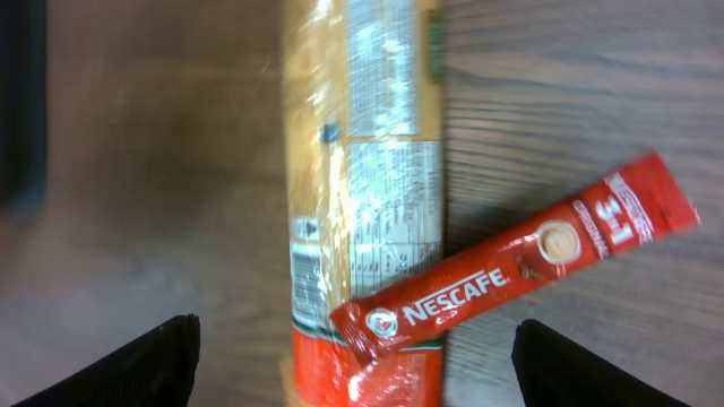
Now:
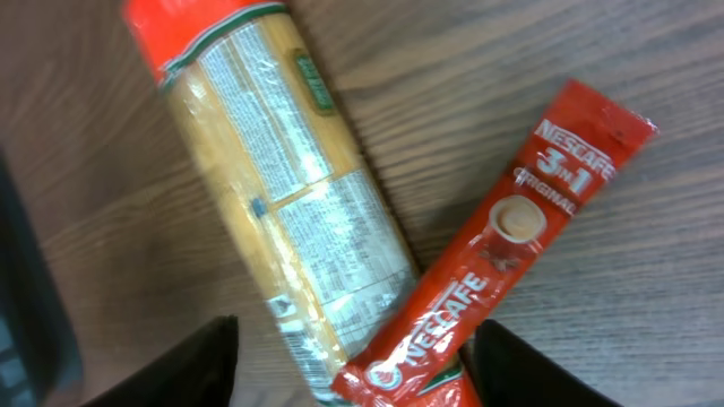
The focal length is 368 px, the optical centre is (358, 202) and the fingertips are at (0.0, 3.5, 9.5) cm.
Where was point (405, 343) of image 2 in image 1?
[415, 303]
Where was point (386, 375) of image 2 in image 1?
[383, 324]
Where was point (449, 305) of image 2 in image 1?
[467, 287]
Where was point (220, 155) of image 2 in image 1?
[316, 70]
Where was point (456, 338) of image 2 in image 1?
[456, 317]
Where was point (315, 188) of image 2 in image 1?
[394, 140]
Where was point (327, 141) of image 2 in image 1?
[423, 105]
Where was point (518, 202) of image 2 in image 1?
[566, 229]
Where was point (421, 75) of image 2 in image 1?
[527, 86]
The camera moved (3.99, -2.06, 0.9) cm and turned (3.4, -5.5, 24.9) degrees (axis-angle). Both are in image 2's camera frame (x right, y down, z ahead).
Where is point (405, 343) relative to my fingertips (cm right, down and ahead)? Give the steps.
Same point in image 1: (415, 303)
Lens distortion: small
With the camera's turn undone = (415, 303) rotated by (-3.4, 5.5, -24.9) degrees = (496, 286)
Parallax in x = 496 − 405 = 91 px
Pixels from centre = 496 − 358 = 138 px
Depth = (focal length × move right − pixels from centre × move ahead) / parallax = (368 × 3.99 − 138 × 0.9) / 91 = (1468.32 − 124.2) / 91 = 1344.12 / 91 = 14.8 cm
Right of the camera = (x − centre x) × depth / focal length = (405 − 358) × 14.8 / 368 = 1.9 cm
Down from the camera = (y − centre y) × depth / focal length = (343 − 202) × 14.8 / 368 = 5.7 cm
Offset = (right, down, depth) − fingertips = (1.9, 5.7, 14.8) − (0.0, 3.5, 9.5) = (1.9, 2.2, 5.3) cm
Would closing now pinch that exact spot? no
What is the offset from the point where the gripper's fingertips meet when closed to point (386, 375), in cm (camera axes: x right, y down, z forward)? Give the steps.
Same point in image 1: (383, 324)
Lens distortion: small
With the camera's turn undone = (383, 324) rotated by (-3.4, 5.5, -24.9) degrees = (475, 320)
Parallax in x = 475 − 386 = 89 px
Pixels from centre = 475 − 358 = 117 px
Depth = (focal length × move right − pixels from centre × move ahead) / parallax = (368 × 3.99 − 117 × 0.9) / 89 = (1468.32 − 105.3) / 89 = 1363.02 / 89 = 15.3 cm
Right of the camera = (x − centre x) × depth / focal length = (386 − 358) × 15.3 / 368 = 1.2 cm
Down from the camera = (y − centre y) × depth / focal length = (375 − 202) × 15.3 / 368 = 7.2 cm
Offset = (right, down, depth) − fingertips = (1.2, 7.2, 15.3) − (0.0, 3.5, 9.5) = (1.2, 3.7, 5.8) cm
Would closing now pinch that exact spot? no
